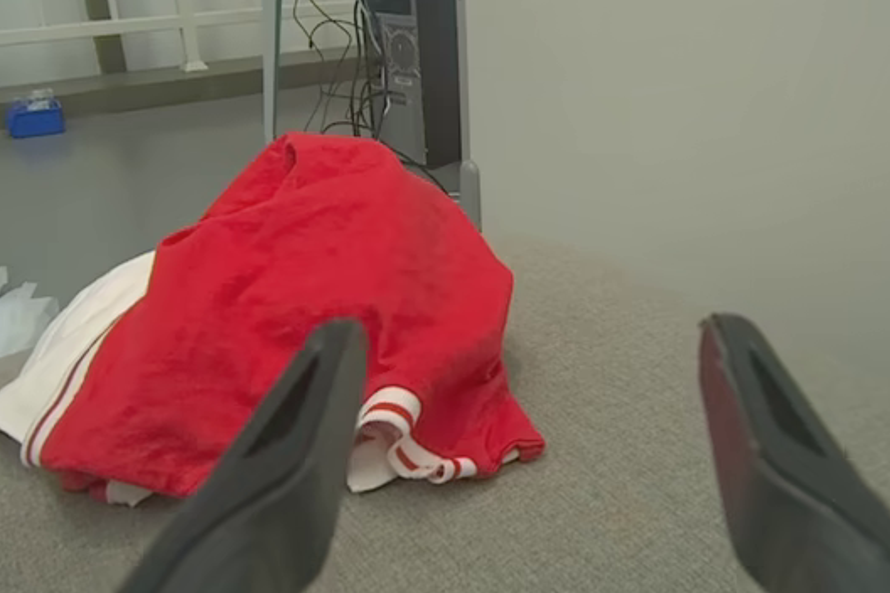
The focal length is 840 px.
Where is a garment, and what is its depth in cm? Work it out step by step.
Location: (329, 238)
Edge pixels: (41, 341), (509, 293)
Size in the image = √((509 - 41)² + (341 - 293)²) = 470 px
Actual size ≈ 22.1 cm
Depth = focal length × actual size / size in the image = 840 × 22.1 / 470 = 39.5 cm
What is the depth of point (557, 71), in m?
1.003
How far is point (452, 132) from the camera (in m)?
1.844
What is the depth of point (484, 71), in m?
1.118
